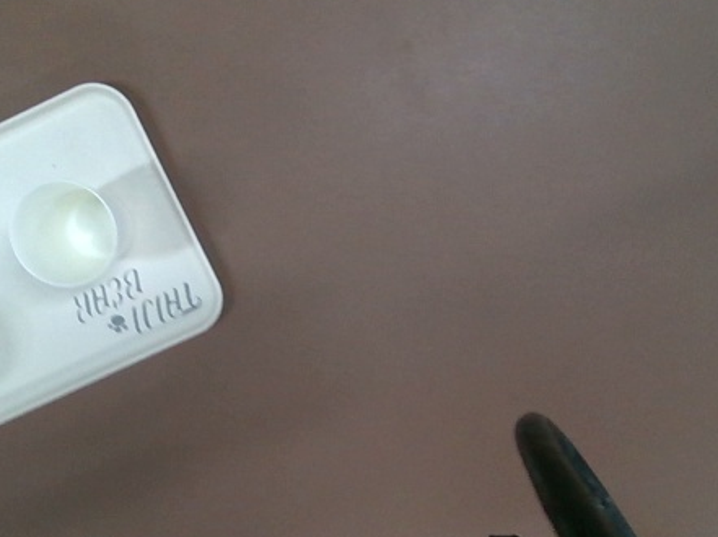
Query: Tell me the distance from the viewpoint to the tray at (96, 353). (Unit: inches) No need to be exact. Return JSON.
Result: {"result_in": 21}
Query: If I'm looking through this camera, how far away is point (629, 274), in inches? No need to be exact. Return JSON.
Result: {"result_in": 22}
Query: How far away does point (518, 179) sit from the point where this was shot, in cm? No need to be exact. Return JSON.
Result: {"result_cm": 55}
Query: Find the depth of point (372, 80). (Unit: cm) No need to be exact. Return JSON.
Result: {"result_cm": 53}
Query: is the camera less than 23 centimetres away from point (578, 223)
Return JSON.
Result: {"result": false}
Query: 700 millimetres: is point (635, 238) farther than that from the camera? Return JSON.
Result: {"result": false}
